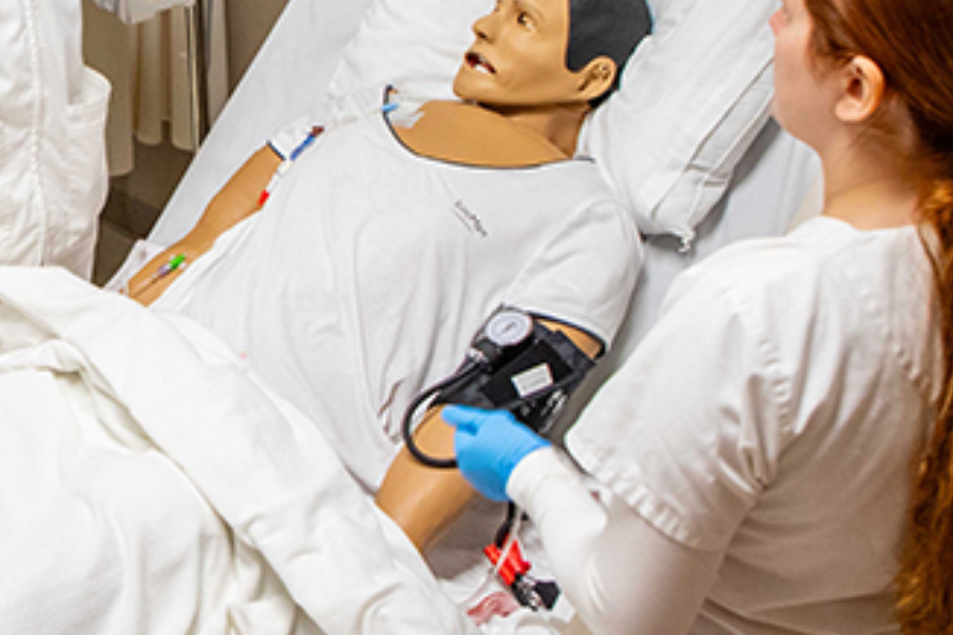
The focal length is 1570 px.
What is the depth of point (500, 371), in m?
1.705
